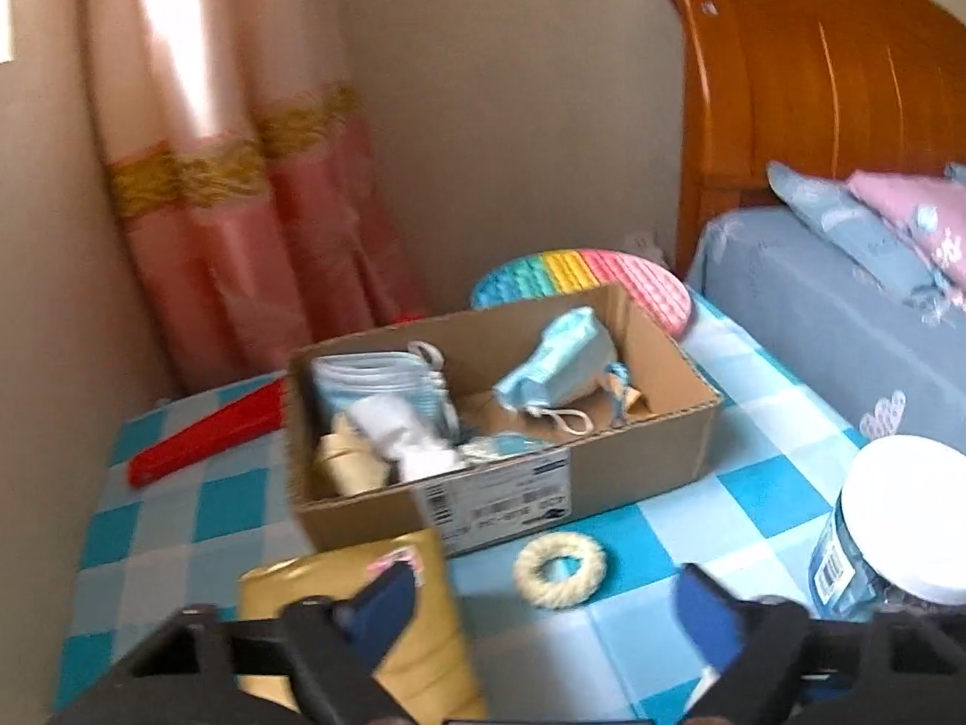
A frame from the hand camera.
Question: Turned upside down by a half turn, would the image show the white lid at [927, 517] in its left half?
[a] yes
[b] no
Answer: [a]

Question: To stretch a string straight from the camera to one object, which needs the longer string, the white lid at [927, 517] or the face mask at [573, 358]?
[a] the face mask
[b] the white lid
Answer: [a]

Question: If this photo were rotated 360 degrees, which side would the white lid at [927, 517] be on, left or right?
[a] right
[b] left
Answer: [a]

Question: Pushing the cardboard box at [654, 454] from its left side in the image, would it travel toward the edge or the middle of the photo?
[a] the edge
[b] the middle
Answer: [a]

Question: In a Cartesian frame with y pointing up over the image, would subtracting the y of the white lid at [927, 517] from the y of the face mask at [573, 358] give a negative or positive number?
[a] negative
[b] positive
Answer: [b]

